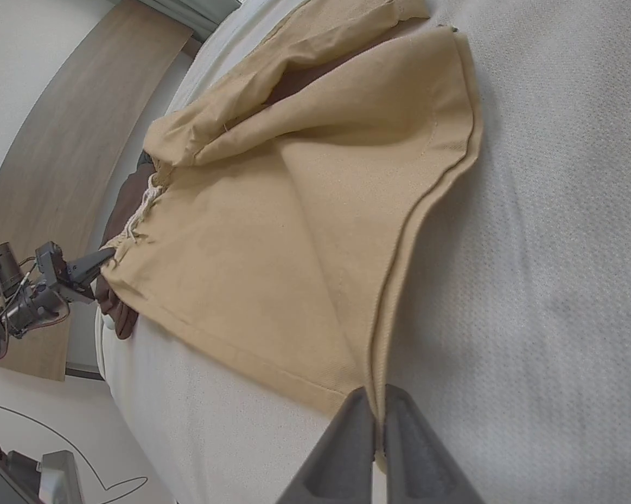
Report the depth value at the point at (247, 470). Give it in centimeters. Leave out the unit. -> 15.1
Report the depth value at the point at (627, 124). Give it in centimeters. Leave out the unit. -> 5.3
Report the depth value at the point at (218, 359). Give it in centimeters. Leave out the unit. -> 18.5
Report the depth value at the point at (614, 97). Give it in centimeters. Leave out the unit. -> 5.6
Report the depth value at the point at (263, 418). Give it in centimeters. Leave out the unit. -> 15.1
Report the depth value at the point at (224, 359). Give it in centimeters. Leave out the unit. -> 18.1
